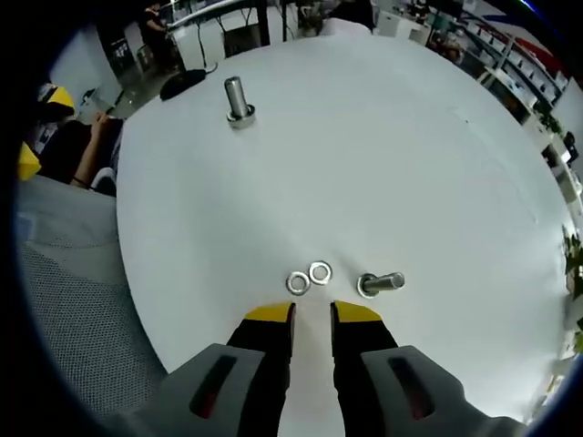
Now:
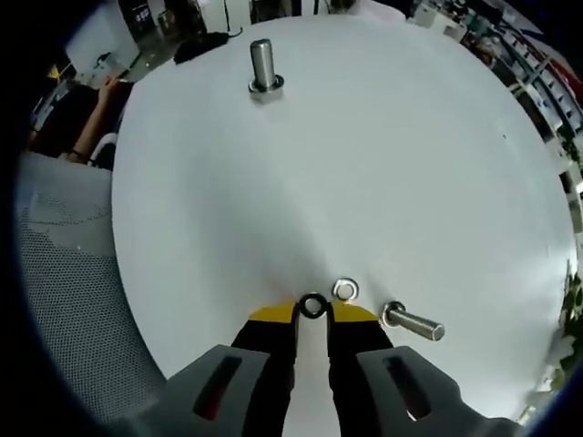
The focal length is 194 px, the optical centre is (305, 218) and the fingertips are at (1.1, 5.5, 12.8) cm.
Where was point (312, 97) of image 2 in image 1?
[281, 120]
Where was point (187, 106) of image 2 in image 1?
[176, 137]
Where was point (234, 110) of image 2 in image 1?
[216, 138]
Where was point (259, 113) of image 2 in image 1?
[237, 139]
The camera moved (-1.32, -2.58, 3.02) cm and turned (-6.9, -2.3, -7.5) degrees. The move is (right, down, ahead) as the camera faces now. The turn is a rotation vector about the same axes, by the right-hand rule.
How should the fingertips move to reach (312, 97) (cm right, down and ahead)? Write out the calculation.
Match in image 1: (281, 120)
Lens distortion: too large to triangulate
Depth by eye ≈ 17.1 cm
Right of the camera ≈ 0.7 cm
Down from the camera ≈ -12.4 cm
Offset = (right, down, depth) − fingertips = (0.7, -12.4, 17.1) − (1.1, 5.5, 12.8) = (-0.4, -17.9, 4.3) cm
Would the fingertips close on that exact spot? no
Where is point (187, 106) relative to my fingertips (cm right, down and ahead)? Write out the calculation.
Match in image 1: (176, 137)
Lens distortion: too large to triangulate
Depth by eye ≈ 17.2 cm
Right of the camera ≈ -14.4 cm
Down from the camera ≈ -13.7 cm
Offset = (right, down, depth) − fingertips = (-14.4, -13.7, 17.2) − (1.1, 5.5, 12.8) = (-15.5, -19.2, 4.4) cm
Would the fingertips close on that exact spot? no
